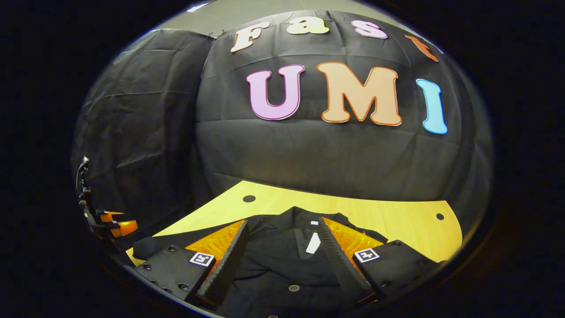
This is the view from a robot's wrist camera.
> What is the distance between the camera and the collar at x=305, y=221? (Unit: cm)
About 46.4 cm
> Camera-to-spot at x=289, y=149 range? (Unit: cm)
About 68.0 cm
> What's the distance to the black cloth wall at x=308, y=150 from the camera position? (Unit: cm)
About 65.0 cm
